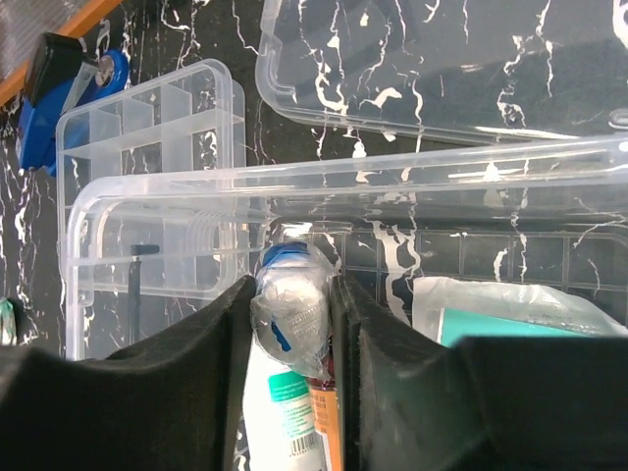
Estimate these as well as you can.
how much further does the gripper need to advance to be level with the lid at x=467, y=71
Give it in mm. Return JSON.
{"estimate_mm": 102}
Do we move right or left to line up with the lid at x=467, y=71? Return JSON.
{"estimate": "right"}
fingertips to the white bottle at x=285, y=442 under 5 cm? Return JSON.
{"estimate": false}
